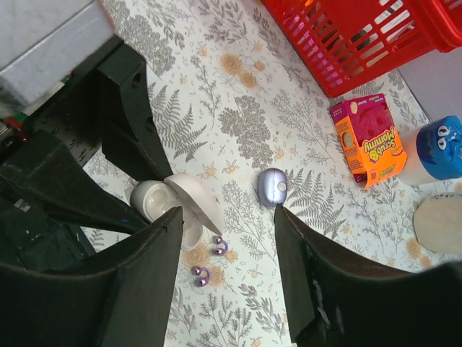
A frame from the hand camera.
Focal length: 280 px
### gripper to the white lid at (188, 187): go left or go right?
Should be left.

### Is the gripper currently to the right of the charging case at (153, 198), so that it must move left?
yes

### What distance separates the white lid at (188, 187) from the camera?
17.7 cm or so.

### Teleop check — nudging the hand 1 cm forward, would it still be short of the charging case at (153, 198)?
yes

